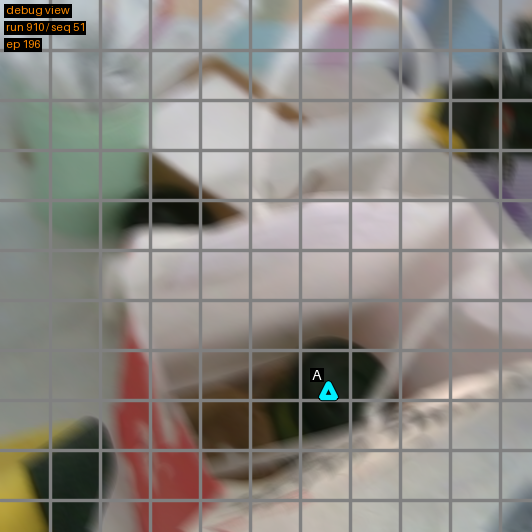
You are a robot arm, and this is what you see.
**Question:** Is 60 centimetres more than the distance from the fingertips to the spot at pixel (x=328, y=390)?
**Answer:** yes

